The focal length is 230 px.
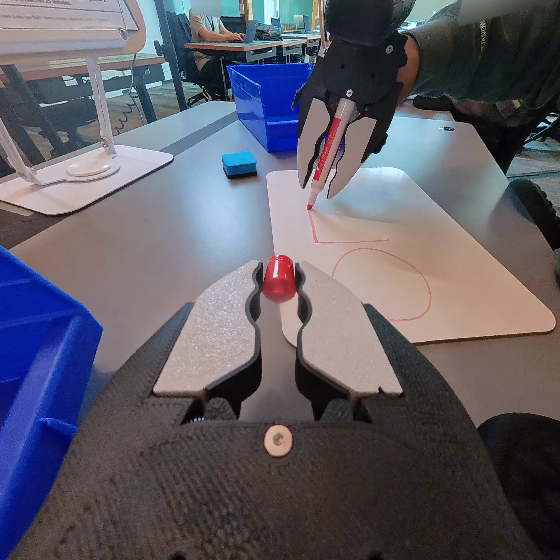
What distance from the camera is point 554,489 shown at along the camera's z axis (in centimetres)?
11.2

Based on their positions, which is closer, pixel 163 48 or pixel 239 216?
pixel 239 216

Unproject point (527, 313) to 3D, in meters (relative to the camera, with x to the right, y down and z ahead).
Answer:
(0.211, 0.029, 0.200)

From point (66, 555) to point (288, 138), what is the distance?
510 millimetres

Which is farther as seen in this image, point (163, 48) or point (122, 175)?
point (163, 48)

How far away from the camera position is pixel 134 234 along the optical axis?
276mm

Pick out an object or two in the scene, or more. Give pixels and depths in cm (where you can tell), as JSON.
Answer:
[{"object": "red marker cap", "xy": [278, 278], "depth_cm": 12.0}, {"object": "grey table", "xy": [151, 257], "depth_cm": 24.9}, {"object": "blue eraser", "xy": [239, 165], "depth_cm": 36.7}, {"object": "white stand", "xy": [91, 169], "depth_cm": 37.0}, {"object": "blue bin", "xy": [266, 106]}, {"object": "angled stroke", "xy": [315, 236], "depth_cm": 27.3}]

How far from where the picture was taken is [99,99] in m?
0.37

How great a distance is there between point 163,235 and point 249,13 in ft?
19.69

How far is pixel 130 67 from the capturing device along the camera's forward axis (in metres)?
1.54

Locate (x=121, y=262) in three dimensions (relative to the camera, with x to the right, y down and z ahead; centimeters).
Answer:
(-16.4, -1.9, 24.3)

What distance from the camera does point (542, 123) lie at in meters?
2.51

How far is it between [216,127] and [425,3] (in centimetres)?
605.3

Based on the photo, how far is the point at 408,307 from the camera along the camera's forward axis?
205 mm

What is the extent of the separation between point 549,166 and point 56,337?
346.7cm

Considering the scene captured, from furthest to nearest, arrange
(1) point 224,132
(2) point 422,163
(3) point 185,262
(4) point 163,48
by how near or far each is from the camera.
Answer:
(4) point 163,48 > (1) point 224,132 > (2) point 422,163 > (3) point 185,262

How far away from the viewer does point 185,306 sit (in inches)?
3.65

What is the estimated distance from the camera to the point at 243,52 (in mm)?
2741
